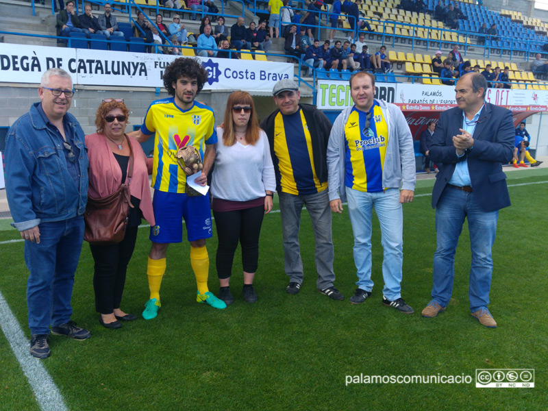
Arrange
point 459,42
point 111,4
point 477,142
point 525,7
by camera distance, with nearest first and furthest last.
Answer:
point 477,142 → point 111,4 → point 459,42 → point 525,7

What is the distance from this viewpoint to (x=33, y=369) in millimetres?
2934

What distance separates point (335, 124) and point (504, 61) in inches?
931

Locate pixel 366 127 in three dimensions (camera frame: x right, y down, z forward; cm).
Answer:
(75, -63, 376)

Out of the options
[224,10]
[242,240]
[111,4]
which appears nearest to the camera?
[242,240]

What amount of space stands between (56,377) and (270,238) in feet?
11.8

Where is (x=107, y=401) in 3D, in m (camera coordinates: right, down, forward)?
(-0.94, 1.11, 2.62)

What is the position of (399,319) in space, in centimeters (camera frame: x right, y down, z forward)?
(101, 91, 371)

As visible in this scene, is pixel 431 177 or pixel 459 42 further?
pixel 459 42

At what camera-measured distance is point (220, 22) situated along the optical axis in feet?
43.2

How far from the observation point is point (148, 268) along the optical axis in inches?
149

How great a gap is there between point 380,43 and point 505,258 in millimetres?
16155

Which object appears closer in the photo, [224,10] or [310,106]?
[310,106]

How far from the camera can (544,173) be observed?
44.0ft

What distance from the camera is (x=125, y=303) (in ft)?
13.1

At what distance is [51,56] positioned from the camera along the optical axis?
9.22 metres

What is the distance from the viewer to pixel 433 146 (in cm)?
363

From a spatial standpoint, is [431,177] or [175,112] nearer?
[175,112]

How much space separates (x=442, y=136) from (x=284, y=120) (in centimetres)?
132

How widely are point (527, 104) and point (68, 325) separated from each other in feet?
62.9

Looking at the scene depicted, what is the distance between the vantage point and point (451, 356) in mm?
3141

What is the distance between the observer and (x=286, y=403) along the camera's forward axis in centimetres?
262

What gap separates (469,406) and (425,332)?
88 centimetres
